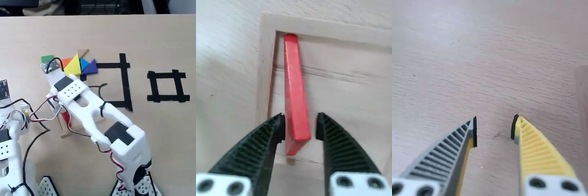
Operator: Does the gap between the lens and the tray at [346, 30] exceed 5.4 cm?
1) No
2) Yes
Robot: 2
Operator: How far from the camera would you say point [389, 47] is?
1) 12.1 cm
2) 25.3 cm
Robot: 1
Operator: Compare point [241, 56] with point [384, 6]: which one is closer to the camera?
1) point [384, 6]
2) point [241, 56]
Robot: 1
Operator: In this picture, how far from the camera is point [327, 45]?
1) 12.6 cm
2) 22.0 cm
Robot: 1
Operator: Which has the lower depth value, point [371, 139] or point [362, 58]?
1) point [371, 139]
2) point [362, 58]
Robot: 2
